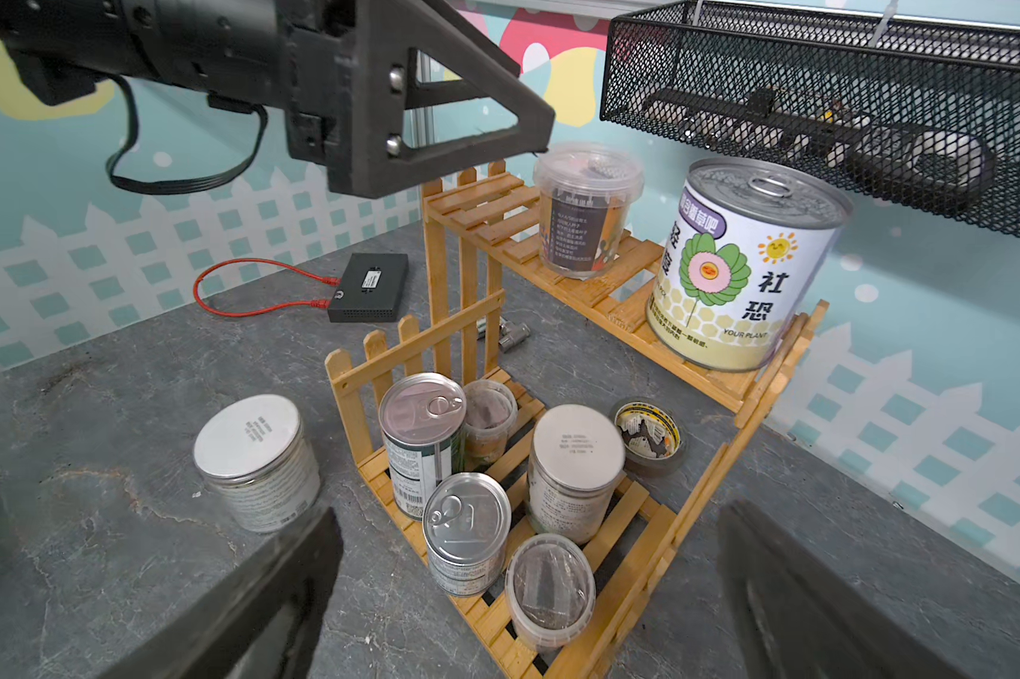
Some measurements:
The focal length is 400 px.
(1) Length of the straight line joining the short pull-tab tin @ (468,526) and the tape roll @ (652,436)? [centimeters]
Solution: 27.3 centimeters
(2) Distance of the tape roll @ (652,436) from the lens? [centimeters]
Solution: 51.7 centimeters
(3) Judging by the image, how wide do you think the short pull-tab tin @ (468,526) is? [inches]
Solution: 2.9 inches
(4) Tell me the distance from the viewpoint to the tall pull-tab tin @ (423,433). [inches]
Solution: 13.4 inches
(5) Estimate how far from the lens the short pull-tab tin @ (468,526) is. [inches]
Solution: 13.6 inches
